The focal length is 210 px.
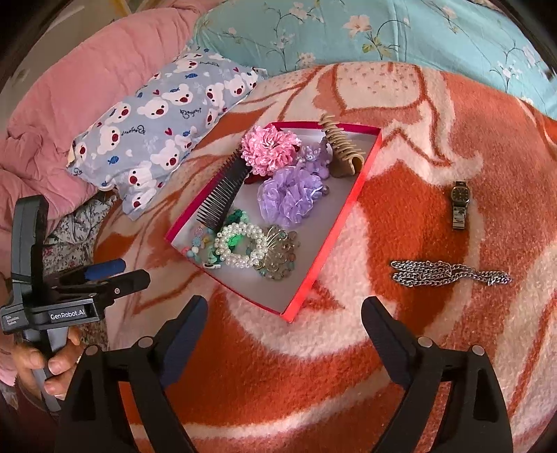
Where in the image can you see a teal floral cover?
(348, 31)

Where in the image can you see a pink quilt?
(87, 87)

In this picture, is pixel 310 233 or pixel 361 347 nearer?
pixel 361 347

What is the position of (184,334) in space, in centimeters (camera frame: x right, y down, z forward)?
(-4.2, 4.1, 7.9)

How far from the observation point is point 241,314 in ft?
0.652

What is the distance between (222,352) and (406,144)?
0.366 metres

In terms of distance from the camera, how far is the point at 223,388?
0.157 metres

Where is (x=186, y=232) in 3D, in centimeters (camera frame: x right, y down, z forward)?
(-13.7, -1.0, 28.5)

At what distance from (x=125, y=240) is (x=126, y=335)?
9.69 inches

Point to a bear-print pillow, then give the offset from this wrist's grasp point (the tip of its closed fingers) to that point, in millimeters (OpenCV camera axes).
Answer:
[163, 115], offset (-272, -317, 244)

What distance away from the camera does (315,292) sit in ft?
0.633

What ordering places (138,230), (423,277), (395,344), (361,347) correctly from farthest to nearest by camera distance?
1. (138,230)
2. (423,277)
3. (361,347)
4. (395,344)

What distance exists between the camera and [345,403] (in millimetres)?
132

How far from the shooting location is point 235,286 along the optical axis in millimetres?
221

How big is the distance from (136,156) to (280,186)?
35.9 centimetres

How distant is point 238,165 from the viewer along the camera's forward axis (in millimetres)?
290

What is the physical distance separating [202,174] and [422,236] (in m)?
0.382

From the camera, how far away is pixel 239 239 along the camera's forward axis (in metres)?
0.249

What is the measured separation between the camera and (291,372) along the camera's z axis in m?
0.157

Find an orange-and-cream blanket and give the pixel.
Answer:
(400, 216)

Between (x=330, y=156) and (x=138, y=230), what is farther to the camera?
(x=138, y=230)
